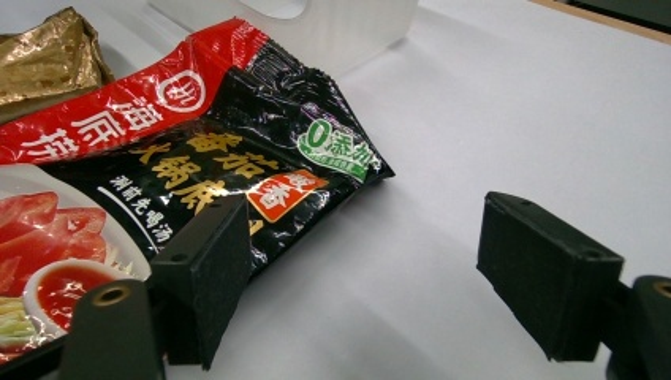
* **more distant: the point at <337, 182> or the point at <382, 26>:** the point at <382, 26>
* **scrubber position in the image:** not in this picture
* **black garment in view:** false
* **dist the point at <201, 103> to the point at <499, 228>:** 16.1 cm
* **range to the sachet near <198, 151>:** 15.4 cm
